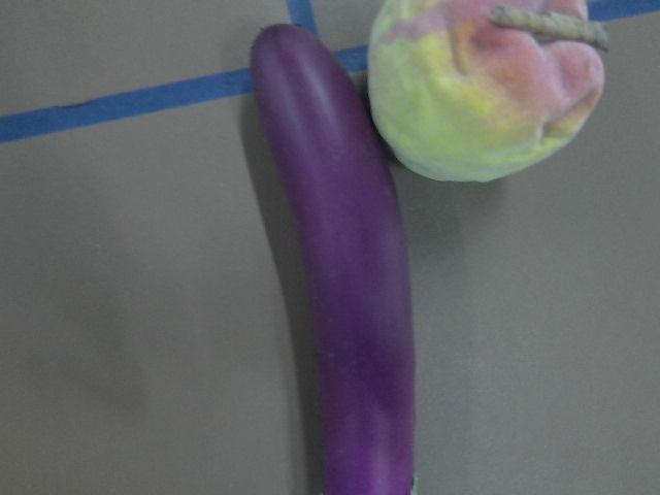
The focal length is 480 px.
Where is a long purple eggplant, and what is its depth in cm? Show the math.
Location: (328, 154)
Edges: (304, 266), (406, 248)
Size in the image = √((406 - 304)² + (266 - 248)²) = 104 px
Physical size ≈ 3.9 cm
Depth = focal length × physical size / size in the image = 480 × 3.9 / 104 = 18.0 cm
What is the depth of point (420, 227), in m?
0.21
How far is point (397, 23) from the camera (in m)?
0.16
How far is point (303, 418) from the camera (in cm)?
20.8
